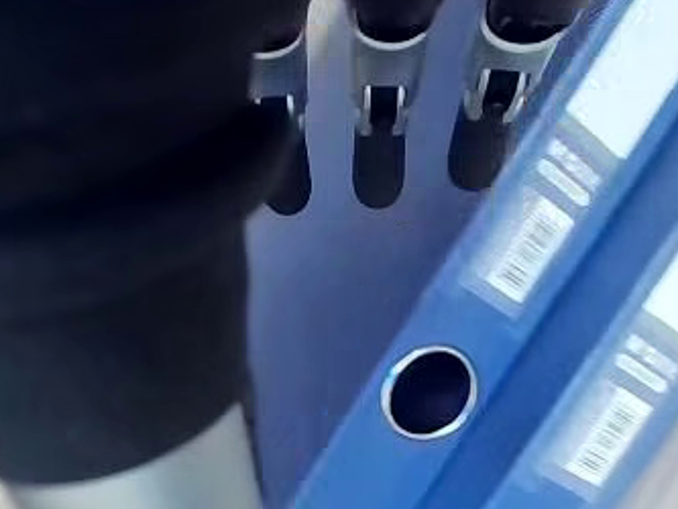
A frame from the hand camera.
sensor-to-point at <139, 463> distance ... 2.3 in
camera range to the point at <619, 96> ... 7.1 in
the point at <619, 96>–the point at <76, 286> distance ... 6.7 in
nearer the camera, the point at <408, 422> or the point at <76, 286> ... the point at <76, 286>
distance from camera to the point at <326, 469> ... 6.4 in
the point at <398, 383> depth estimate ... 6.5 in
